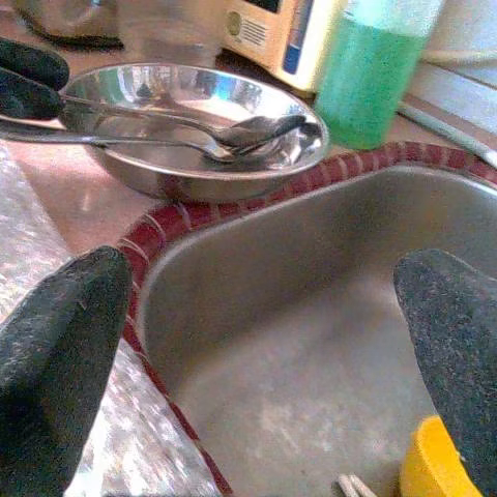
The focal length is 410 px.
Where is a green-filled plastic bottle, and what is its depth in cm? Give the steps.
Pixel: (382, 33)
Endpoints: (332, 46), (408, 79)
Size in pixels = sqrt((408 - 332)^2 + (79 - 46)^2) = 83 px
True size ≈ 5.9 cm
Depth = focal length * true size / size in pixels = 410 * 5.9 / 83 = 29.1 cm
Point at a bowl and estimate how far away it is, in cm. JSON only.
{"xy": [209, 95], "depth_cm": 30.1}
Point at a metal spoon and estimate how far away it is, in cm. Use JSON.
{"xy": [256, 129], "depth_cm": 26.4}
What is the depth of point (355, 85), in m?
0.292
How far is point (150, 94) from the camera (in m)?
0.289
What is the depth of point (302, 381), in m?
0.332
